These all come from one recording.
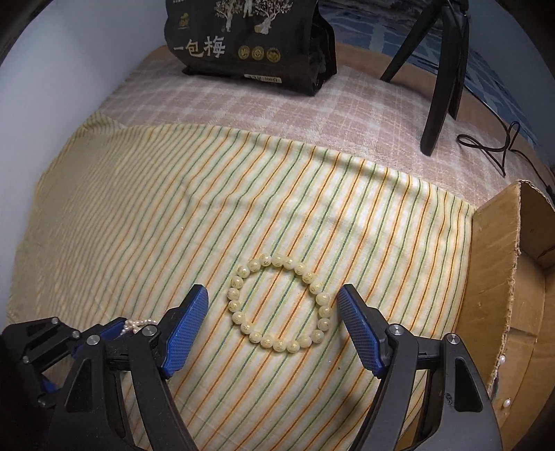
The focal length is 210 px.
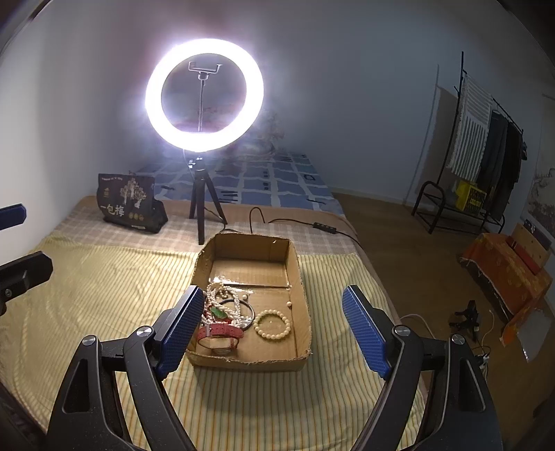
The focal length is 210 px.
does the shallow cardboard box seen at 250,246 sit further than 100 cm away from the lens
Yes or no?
no
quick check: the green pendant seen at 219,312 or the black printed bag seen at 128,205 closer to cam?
the green pendant
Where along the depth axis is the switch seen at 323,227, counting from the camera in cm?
60.6 cm
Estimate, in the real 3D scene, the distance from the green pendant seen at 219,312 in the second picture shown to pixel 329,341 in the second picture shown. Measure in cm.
18.7 cm
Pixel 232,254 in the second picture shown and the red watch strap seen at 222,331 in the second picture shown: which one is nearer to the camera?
the red watch strap seen at 222,331 in the second picture shown
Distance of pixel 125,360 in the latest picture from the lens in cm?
5.1 cm
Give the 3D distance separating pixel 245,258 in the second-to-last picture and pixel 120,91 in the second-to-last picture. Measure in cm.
42.6 cm
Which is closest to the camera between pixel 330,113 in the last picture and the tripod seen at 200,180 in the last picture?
the tripod seen at 200,180 in the last picture
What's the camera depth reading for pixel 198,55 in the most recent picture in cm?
30.6 cm
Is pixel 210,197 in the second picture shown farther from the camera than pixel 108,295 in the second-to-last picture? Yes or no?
yes
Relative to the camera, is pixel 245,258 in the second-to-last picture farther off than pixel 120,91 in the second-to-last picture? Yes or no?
no
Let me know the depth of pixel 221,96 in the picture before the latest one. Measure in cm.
19.7 cm
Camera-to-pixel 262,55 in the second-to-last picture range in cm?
15.9 cm
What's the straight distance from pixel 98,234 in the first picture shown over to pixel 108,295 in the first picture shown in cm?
6.2 cm
